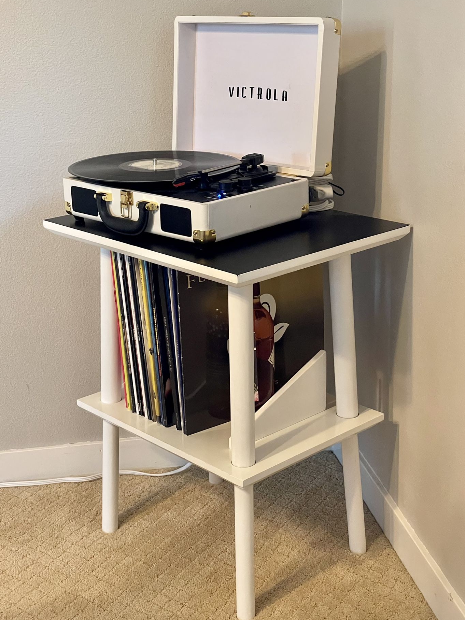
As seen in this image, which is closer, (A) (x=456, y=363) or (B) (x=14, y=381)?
(A) (x=456, y=363)

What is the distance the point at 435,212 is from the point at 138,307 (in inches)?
20.3

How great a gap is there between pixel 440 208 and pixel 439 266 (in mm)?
89

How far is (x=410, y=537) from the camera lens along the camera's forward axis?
1173 millimetres

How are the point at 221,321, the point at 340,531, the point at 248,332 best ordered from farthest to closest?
the point at 340,531 → the point at 221,321 → the point at 248,332

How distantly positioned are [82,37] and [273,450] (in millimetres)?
853

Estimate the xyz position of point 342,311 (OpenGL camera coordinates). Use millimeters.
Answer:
(185, -3, -1087)

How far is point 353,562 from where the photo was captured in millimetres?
1221

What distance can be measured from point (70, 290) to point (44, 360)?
0.17 meters

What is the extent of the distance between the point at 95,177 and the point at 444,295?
1.86 ft

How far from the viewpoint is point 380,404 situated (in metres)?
1.29

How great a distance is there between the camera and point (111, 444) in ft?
4.12

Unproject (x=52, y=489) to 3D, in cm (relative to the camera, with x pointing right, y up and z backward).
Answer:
(-41, -41, -147)

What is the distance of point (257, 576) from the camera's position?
119 cm

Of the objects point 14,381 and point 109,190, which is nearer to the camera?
point 109,190

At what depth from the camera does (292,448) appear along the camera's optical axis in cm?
105

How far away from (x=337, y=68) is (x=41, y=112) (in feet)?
1.91

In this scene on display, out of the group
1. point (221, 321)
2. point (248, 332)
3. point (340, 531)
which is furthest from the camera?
point (340, 531)

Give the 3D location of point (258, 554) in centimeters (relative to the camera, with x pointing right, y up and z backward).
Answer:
(5, -47, -125)

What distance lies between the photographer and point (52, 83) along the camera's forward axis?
49.4 inches

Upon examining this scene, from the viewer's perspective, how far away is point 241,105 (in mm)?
1205

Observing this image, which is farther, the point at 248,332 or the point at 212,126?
the point at 212,126

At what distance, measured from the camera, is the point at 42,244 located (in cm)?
135
